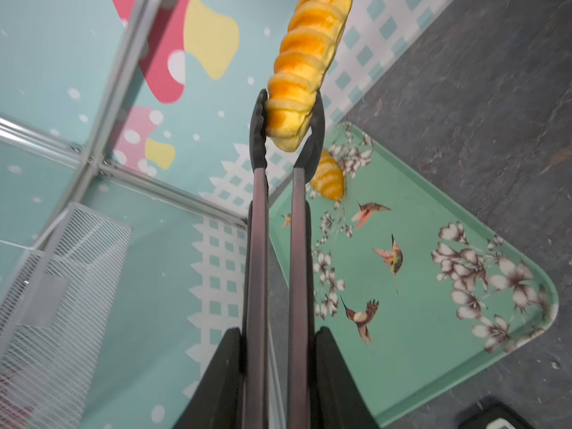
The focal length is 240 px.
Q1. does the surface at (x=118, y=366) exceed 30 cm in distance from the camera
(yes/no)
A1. yes

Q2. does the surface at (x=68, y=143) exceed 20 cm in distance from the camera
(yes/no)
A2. yes

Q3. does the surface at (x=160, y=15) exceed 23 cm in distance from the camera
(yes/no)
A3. yes

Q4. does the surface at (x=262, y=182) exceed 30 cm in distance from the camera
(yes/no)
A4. no

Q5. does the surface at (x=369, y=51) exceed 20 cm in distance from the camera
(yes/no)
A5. yes

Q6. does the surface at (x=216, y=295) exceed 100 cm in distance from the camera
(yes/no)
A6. no

